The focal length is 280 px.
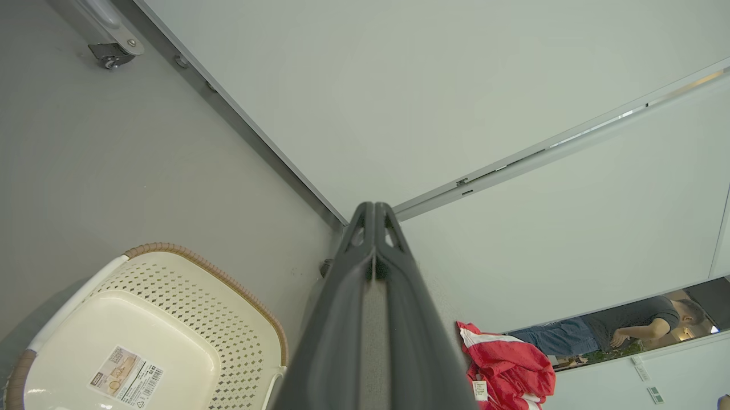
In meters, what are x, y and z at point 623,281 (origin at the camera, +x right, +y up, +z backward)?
(1.084, -0.366, -1.133)

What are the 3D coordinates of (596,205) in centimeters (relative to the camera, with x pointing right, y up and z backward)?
(74.7, -3.3, -88.4)

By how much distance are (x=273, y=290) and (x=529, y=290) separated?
1073mm

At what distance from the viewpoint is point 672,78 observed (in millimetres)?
630

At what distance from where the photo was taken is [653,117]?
2.279 feet

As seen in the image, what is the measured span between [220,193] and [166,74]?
0.317 meters

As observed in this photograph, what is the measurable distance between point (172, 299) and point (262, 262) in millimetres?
252

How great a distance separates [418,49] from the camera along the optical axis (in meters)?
0.620

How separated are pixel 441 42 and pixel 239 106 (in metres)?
0.515

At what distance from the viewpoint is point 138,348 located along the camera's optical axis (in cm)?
40.3

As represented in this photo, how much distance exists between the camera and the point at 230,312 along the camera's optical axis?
0.453 m

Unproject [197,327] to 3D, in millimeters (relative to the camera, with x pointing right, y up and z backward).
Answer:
(-289, -228, -470)

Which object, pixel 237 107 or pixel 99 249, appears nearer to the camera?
pixel 99 249

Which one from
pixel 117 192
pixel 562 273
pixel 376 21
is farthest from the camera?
pixel 562 273

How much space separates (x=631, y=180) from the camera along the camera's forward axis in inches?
32.35

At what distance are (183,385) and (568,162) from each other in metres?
1.031

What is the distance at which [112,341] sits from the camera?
0.379 meters

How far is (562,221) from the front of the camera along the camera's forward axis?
93.2cm

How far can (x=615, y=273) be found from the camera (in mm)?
1102

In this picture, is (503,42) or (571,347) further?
(571,347)

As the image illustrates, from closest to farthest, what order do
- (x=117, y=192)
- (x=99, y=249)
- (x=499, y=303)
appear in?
1. (x=99, y=249)
2. (x=117, y=192)
3. (x=499, y=303)

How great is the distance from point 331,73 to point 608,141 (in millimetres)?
763

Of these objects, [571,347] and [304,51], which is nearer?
[304,51]
